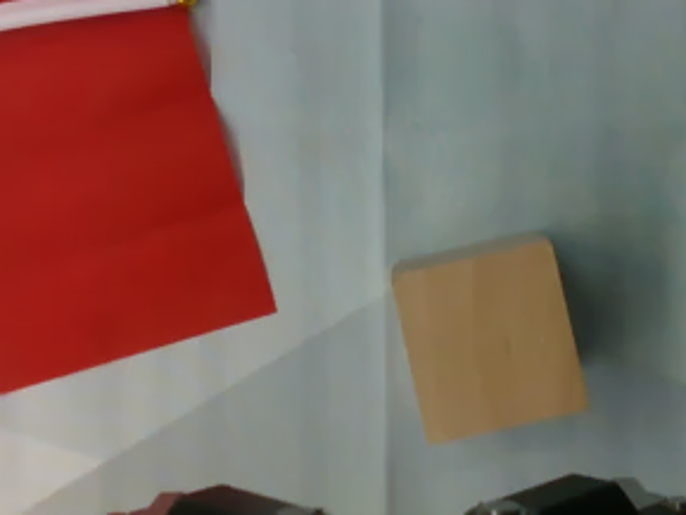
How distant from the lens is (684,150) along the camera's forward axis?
0.417 m

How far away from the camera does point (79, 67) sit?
0.424m

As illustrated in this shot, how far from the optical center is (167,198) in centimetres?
42.7

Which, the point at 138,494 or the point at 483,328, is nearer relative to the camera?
the point at 483,328

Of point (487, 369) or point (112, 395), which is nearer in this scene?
point (487, 369)

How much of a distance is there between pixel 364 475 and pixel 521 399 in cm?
8.7

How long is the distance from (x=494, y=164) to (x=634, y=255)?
66 mm

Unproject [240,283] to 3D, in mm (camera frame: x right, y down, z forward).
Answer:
(-40, 10, 428)

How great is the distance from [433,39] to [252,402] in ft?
0.527

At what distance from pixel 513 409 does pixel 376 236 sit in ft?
0.303

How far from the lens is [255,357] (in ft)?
1.412

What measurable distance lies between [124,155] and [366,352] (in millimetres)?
123

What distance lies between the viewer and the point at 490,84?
0.419 m

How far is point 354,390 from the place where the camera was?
42.9 centimetres

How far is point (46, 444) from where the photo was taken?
43.6 centimetres

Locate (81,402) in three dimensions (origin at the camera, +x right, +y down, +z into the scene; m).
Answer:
(-0.102, 0.056, 0.434)

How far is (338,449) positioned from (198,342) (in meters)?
0.070

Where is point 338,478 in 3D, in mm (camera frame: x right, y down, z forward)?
(-2, 87, 432)

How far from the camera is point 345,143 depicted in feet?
1.390

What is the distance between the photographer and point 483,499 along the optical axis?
430mm

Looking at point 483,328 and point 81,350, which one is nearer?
point 483,328
